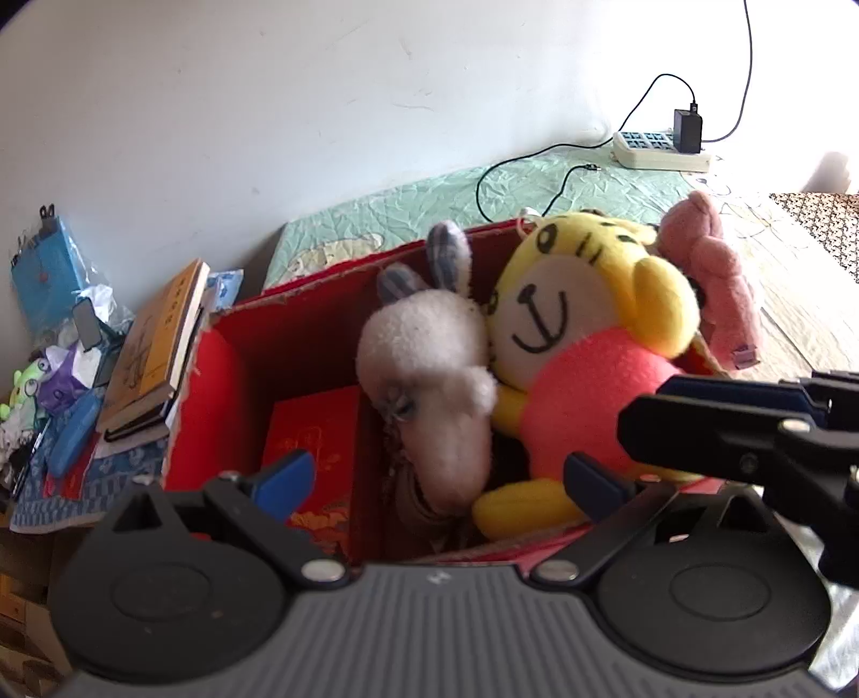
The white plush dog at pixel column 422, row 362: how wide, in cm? I'd put it at 6.9 cm.
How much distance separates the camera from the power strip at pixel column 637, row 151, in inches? The depth is 19.4 in.
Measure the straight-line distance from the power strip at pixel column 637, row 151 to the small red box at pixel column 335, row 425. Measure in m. They're about 0.556 m apart.
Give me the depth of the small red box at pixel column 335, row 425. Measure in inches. I'd say 10.7 in.
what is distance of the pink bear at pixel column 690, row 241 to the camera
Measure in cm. The depth is 26.3 cm.
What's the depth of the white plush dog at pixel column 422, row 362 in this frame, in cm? Maybe 19.7 cm.
